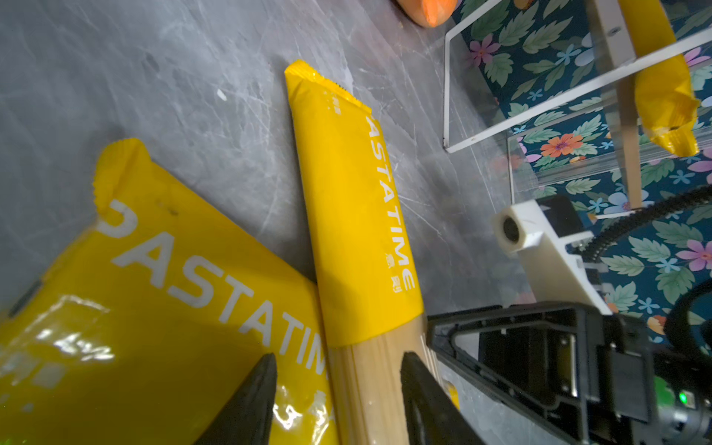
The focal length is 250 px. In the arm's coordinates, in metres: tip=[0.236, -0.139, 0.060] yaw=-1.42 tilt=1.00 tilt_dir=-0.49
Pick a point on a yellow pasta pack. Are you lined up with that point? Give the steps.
Yellow pasta pack: pixel (157, 311)
Where the gripper would land if lowered vertically: (301, 358)
Offset right in the image ≈ -0.057 m
Offset up in the image ≈ 0.021 m
Image right, in the arm's axes = (cos(yaw), sin(yaw)) = (cos(-1.42), sin(-1.42)) = (0.150, -0.989)
Image up, in the arm's axes = (-sin(yaw), cos(yaw)) = (0.989, 0.150)
Move = offset right * image right + offset up * image up = -0.057 * (0.150, -0.989) + 0.021 * (0.989, 0.150) = (0.012, 0.060) m
New position = tip + move = (0.236, -0.139) + (0.012, 0.060) = (0.248, -0.079) m
Distance to move = sqrt(0.012^2 + 0.060^2) = 0.061 m
Lined up (within 0.02 m)? 0.061 >= 0.02, so no
